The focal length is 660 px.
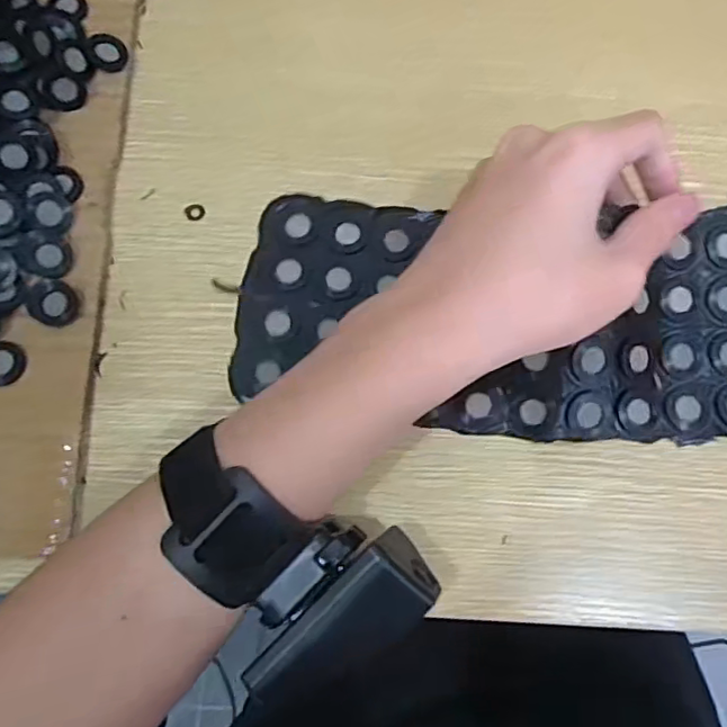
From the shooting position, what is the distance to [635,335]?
0.274 metres

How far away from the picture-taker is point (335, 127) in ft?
1.037

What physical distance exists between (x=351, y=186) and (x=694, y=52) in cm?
19.8

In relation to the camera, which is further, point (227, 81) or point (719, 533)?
point (227, 81)

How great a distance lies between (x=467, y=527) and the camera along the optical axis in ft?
0.869

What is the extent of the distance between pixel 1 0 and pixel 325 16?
154 millimetres

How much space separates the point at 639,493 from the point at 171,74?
289mm

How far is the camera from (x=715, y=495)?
0.270 metres

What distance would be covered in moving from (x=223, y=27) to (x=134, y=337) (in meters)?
0.168

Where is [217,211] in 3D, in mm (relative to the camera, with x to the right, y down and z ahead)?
(-67, -70, 301)

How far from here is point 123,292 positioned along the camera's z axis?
0.288 m

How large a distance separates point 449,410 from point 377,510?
5.0cm

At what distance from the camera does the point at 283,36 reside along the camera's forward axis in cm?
33.0

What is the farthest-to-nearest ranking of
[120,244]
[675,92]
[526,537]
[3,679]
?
[675,92] → [120,244] → [526,537] → [3,679]

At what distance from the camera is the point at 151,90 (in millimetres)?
317

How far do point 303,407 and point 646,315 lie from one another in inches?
6.21

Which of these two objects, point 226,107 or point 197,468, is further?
point 226,107

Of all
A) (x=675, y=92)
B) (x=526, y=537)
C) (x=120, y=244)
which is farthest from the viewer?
(x=675, y=92)

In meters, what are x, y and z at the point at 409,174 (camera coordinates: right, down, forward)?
(0.021, -0.089, 0.308)

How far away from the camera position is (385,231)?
0.968 feet

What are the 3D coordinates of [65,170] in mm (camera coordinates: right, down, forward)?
(-135, -87, 295)

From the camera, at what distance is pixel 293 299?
0.941 ft
